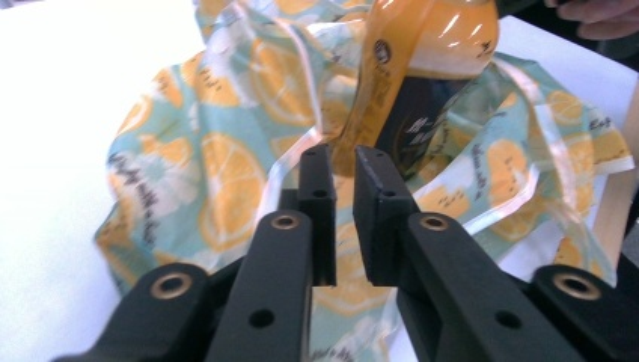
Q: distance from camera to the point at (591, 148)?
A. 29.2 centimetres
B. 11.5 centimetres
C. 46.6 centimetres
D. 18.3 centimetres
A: D
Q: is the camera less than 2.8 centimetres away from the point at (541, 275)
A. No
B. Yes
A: A
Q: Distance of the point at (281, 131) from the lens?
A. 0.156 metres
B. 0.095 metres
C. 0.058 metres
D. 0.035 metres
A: A
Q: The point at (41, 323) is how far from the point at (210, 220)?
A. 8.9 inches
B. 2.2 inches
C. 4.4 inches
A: C
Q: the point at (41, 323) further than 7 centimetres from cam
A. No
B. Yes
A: B
